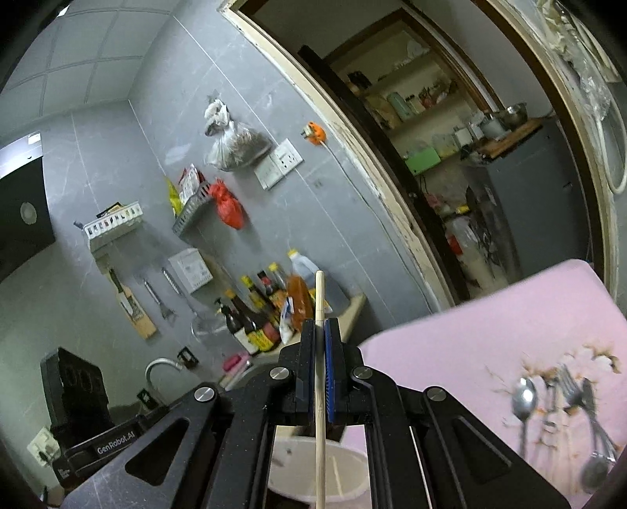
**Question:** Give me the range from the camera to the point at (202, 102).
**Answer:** 68.5 centimetres, roughly.

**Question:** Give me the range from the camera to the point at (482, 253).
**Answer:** 131.6 centimetres, roughly.

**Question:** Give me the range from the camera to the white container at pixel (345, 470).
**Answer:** 17.5 centimetres, roughly.

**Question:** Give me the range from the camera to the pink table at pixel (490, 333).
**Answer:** 30.6 centimetres, roughly.

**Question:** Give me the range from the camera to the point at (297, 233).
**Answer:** 78.8 centimetres, roughly.

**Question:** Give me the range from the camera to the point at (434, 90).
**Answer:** 128.4 centimetres, roughly.

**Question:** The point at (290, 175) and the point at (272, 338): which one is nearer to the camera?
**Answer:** The point at (290, 175) sits closer.

